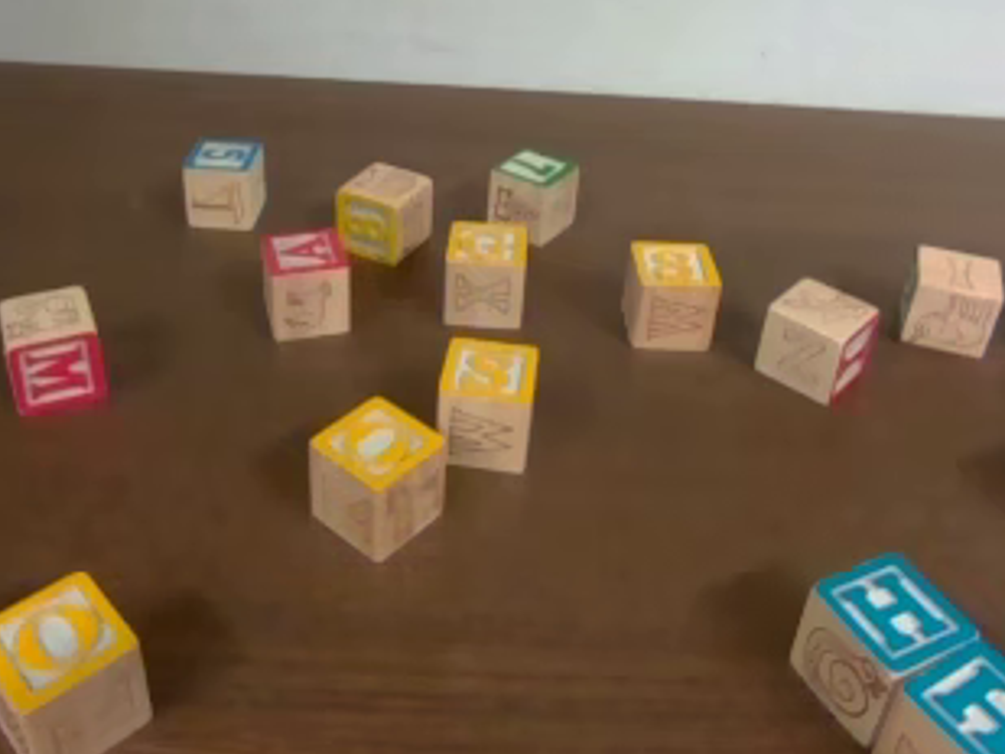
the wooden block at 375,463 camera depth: 0.31 m
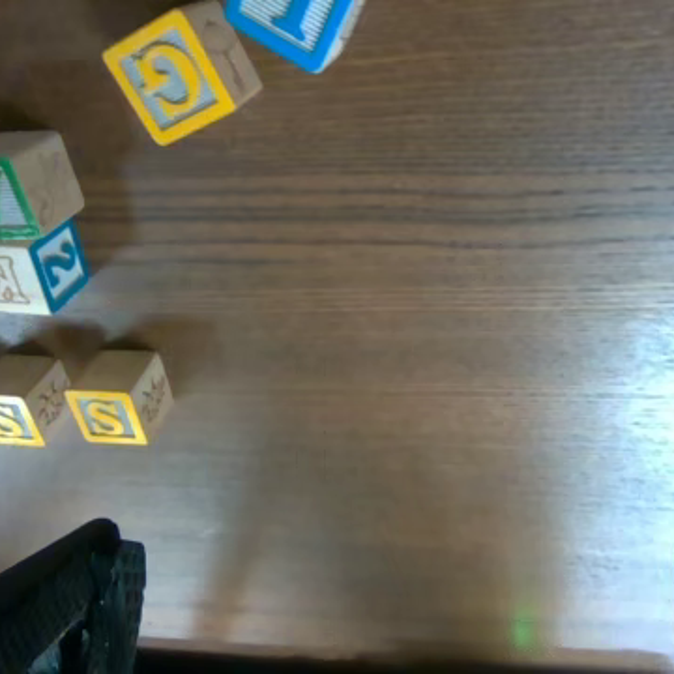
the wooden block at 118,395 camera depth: 0.26 m
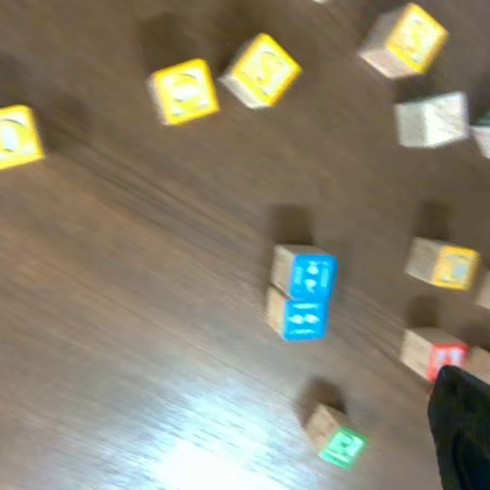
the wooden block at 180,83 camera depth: 0.25 m
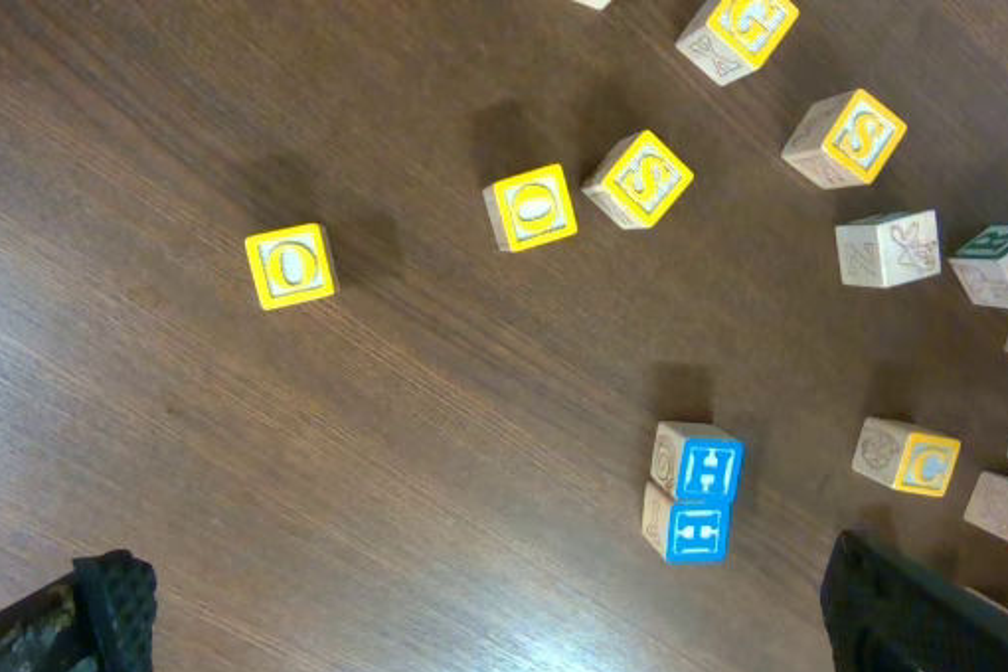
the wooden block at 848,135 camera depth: 0.28 m
